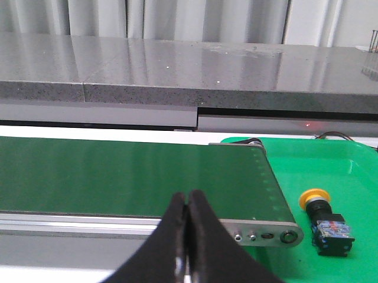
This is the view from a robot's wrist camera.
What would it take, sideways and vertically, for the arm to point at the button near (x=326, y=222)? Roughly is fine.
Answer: right: 0.15 m, down: 0.14 m
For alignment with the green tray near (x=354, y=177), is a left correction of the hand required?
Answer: nope
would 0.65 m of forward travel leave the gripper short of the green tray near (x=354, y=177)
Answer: nope
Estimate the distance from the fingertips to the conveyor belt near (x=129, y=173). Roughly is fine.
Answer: approx. 0.23 m
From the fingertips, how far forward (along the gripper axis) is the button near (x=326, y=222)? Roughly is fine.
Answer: approx. 0.18 m
